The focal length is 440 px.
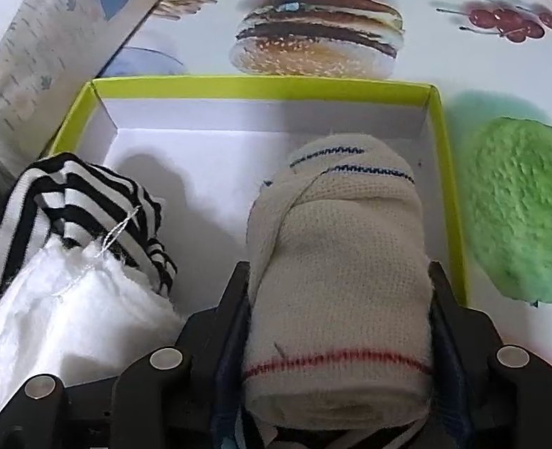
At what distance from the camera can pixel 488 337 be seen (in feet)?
0.265

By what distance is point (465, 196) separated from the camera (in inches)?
6.65

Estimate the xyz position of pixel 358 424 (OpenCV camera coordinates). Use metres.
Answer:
(0.016, 0.042, 0.082)

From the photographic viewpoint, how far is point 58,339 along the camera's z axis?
97mm

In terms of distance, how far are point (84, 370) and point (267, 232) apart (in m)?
0.057

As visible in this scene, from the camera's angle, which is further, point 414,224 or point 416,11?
point 416,11

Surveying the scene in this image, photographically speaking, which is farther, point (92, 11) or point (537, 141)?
point (92, 11)

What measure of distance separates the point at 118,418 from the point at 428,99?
0.486ft

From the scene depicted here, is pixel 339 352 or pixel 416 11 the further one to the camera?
pixel 416 11

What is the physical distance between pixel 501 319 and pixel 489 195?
53 millimetres

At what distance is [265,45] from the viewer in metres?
0.222

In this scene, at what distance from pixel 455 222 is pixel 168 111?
127mm

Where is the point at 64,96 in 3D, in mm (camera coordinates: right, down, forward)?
(-112, -61, 201)

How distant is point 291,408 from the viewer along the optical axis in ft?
0.259

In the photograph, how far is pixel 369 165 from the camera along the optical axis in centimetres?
10.0

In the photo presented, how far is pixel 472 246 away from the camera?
159mm

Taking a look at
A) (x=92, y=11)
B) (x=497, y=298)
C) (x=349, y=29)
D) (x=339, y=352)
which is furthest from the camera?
(x=349, y=29)

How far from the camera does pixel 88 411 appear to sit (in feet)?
0.237

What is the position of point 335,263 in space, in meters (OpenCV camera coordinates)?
(0.012, 0.008, 0.086)

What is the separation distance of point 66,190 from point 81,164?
13mm

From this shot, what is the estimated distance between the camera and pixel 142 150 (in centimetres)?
19.4

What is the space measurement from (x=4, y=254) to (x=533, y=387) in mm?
136

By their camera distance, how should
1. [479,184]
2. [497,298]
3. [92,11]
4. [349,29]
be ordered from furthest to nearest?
[349,29], [92,11], [479,184], [497,298]
